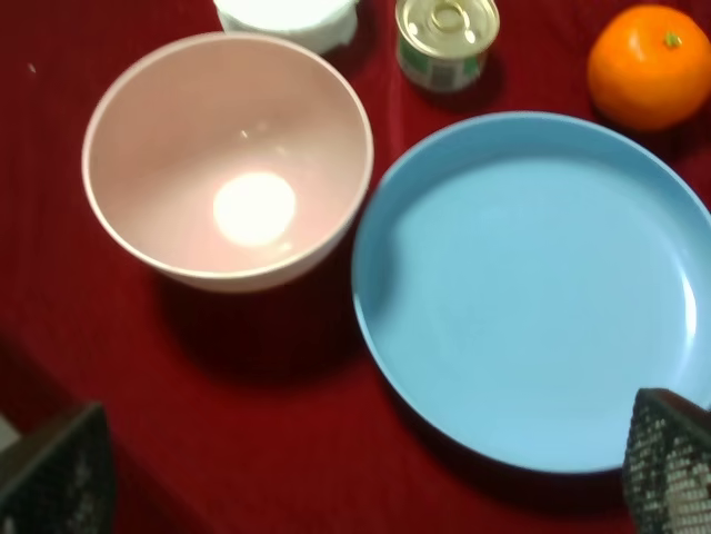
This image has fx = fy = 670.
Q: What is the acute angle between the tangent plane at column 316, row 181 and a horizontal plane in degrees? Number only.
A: 49
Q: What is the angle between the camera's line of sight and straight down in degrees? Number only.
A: 23
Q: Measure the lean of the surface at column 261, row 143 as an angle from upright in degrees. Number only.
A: 45
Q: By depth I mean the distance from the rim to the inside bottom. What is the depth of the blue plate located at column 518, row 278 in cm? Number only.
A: 2.9
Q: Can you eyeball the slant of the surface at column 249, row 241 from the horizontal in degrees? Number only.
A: 4
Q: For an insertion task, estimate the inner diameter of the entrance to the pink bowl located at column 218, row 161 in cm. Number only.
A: 14.1
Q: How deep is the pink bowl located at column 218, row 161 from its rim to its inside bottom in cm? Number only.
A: 6.9
